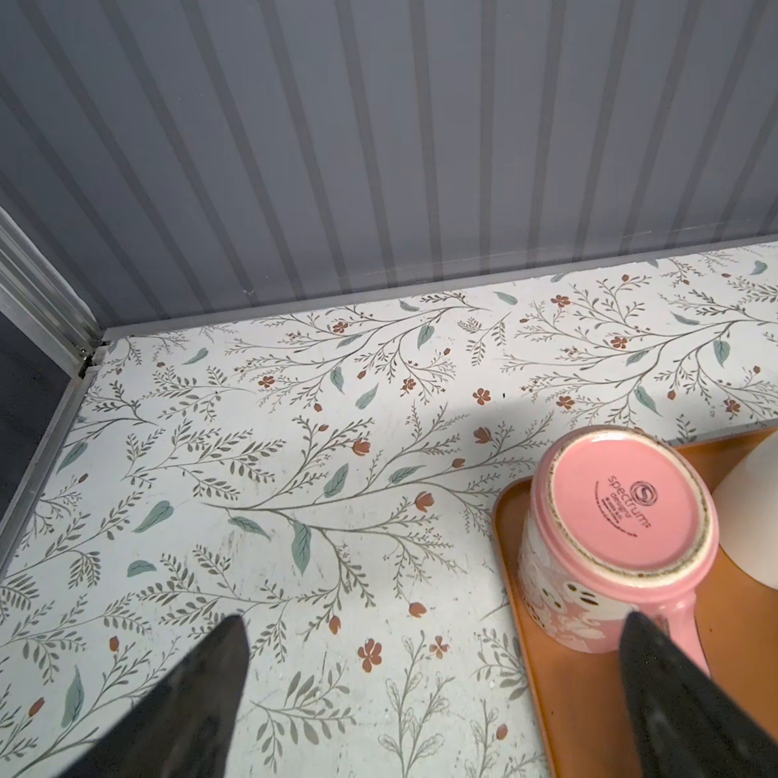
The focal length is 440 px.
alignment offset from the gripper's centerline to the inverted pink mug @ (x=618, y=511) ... right 3.5 in, down 2.2 in
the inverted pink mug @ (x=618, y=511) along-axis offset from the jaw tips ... 3.9 in
